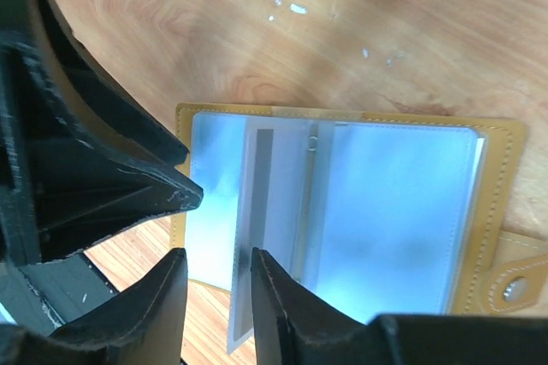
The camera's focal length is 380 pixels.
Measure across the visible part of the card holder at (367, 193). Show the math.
Physical size ~ 17.6 cm
Edges: (171, 225), (535, 238)
Size in the image = sqrt((535 - 171)**2 + (238 - 225)**2) = 364 px
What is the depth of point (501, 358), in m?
0.03
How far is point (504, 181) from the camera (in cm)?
14.7
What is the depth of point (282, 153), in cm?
15.6
